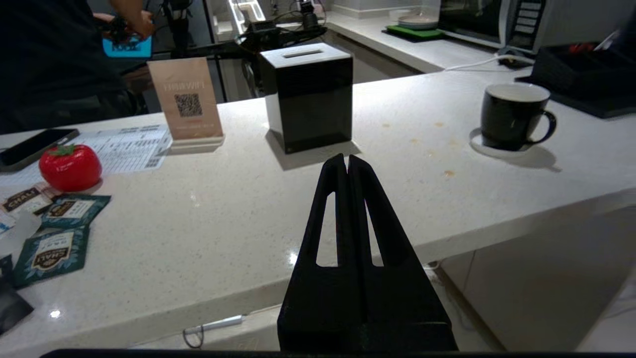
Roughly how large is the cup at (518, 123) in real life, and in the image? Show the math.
Real size ~ 11.3 cm
Edges: (518, 83), (518, 149)
Apparent size = 149 - 83 = 66 px
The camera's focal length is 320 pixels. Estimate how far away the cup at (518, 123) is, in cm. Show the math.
Distance from the camera = focal length * real size / apparent size = 320 * 11.3 / 66 = 54.8 cm
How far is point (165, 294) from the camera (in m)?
0.352
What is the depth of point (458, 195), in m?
0.474
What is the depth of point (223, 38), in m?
1.916
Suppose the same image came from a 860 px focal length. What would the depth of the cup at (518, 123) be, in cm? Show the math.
Distance from the camera = focal length * real size / apparent size = 860 * 11.3 / 66 = 147.2 cm
